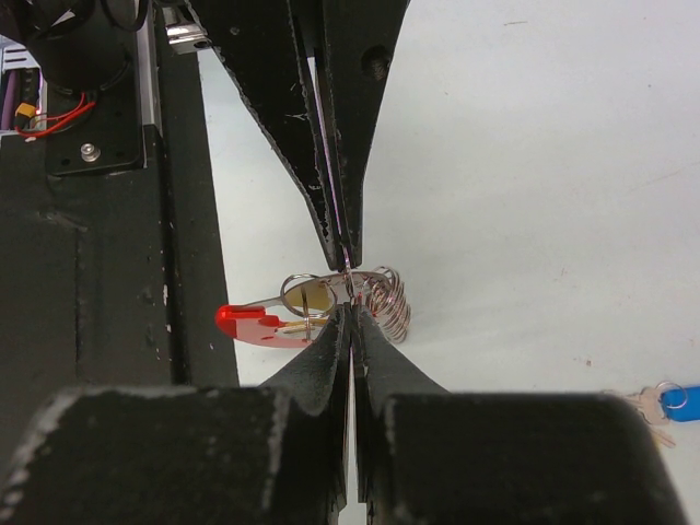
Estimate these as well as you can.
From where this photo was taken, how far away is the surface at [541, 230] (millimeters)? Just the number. 344
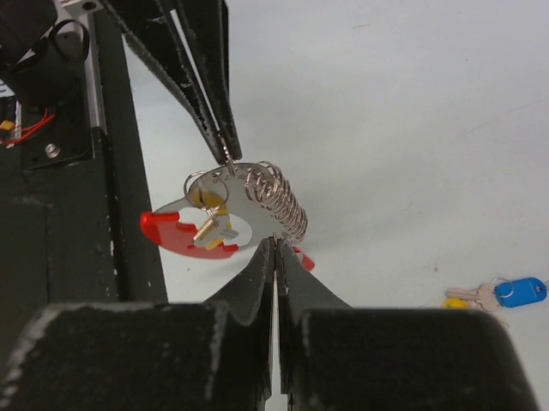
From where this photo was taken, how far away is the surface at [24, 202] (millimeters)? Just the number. 338
